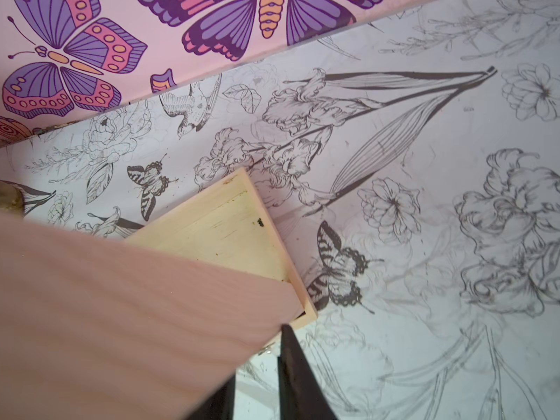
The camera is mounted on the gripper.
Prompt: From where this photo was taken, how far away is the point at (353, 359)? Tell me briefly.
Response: About 21.7 cm.

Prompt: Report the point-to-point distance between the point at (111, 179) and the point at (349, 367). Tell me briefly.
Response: About 37.7 cm apart.

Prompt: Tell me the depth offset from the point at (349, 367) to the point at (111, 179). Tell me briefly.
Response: 11.5 cm more distance.

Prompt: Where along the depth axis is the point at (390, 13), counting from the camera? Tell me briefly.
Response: Looks like 33.6 cm.

